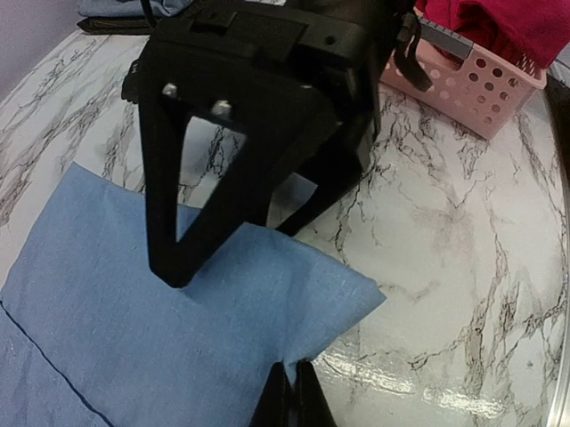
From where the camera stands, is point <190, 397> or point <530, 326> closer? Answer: point <190, 397>
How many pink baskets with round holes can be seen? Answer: There is one pink basket with round holes.
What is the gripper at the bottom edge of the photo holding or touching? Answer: A blue cloth
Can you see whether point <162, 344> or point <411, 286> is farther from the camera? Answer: point <411, 286>
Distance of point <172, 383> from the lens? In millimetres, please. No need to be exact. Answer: 140 mm
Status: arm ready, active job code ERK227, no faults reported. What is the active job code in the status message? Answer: The active job code is ERK227.
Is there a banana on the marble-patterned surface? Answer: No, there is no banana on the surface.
